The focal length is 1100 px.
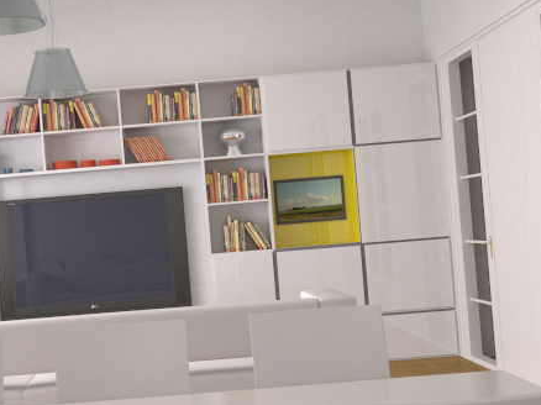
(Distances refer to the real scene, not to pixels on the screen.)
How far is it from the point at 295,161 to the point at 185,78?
1.21 metres

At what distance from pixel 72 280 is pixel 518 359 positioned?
3.76 m

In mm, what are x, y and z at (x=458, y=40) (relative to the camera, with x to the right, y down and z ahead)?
(1433, -1245, 8646)

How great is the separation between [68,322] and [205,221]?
13.0 ft

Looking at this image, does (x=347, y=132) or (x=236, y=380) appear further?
(x=347, y=132)

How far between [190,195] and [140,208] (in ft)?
1.50

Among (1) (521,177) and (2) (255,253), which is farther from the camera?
(2) (255,253)

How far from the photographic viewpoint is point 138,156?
9.24m

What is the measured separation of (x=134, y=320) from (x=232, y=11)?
4875 millimetres

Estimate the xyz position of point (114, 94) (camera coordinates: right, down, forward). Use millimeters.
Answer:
(-1360, -942, 9474)

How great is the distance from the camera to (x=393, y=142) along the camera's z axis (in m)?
9.40

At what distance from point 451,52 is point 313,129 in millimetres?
1285

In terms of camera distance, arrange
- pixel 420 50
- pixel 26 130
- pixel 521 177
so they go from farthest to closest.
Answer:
pixel 420 50 → pixel 26 130 → pixel 521 177

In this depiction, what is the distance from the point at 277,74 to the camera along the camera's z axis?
969cm

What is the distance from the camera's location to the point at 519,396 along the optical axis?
1896 millimetres

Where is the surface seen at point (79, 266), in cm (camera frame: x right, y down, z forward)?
(-164, 55, 933)

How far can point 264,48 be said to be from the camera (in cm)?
970

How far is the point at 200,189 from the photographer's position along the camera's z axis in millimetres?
9527

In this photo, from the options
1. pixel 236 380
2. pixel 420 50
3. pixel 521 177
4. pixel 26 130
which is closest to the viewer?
pixel 236 380

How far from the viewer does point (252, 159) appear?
9570 mm

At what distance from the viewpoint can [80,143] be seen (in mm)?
9437

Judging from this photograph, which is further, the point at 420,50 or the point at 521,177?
the point at 420,50

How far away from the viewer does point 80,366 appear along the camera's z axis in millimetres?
3841
